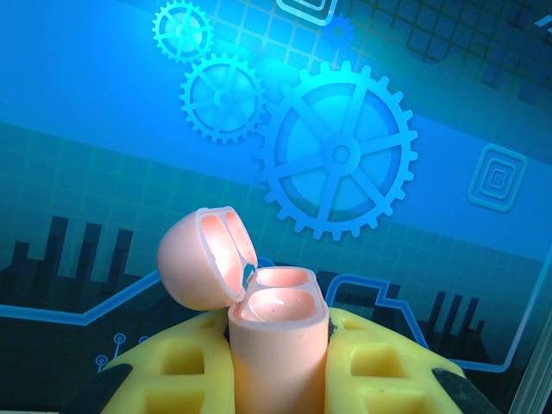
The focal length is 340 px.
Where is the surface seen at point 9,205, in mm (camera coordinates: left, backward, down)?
(357, -445, -1)

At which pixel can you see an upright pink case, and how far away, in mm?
(278, 366), 62 mm

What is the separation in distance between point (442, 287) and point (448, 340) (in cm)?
12.1

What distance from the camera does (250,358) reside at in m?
0.063

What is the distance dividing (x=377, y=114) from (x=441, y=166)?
0.529 feet

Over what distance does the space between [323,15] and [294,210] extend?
0.299 meters

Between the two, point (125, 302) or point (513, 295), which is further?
point (513, 295)

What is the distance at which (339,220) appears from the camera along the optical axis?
575 mm

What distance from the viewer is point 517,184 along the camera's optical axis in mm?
653

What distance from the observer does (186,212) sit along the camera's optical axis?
50.7 centimetres

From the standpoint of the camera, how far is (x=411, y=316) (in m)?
0.650

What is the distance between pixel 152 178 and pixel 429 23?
0.507 m

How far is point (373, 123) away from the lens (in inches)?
21.93

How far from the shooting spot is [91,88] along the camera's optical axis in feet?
1.458

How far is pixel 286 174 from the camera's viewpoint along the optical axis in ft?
1.760

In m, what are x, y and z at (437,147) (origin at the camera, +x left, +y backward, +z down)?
(-0.289, -0.596, -0.106)

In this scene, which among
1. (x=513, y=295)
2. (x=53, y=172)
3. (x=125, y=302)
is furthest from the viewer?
(x=513, y=295)

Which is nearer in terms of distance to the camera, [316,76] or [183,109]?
[183,109]
